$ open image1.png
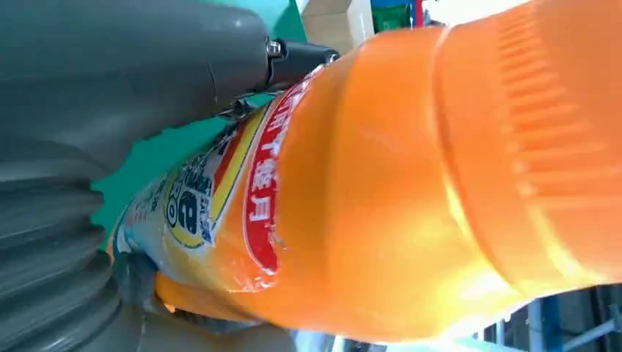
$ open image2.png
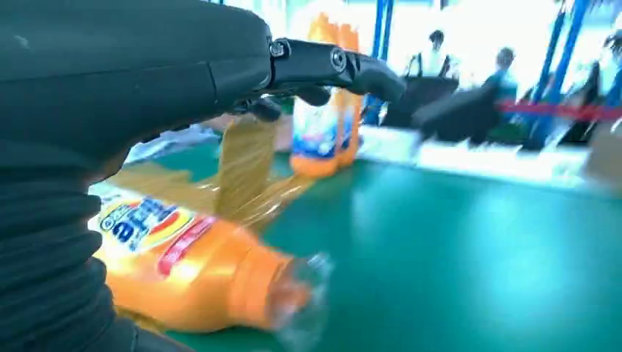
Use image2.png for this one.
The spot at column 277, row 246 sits 13.2 inches from the camera.
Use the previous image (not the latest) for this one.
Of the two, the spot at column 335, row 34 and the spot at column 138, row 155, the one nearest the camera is the spot at column 138, row 155.
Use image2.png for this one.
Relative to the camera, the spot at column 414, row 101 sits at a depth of 81.4 inches.
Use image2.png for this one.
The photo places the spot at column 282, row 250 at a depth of 13.0 inches.
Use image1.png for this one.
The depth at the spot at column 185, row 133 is 18.2 inches.
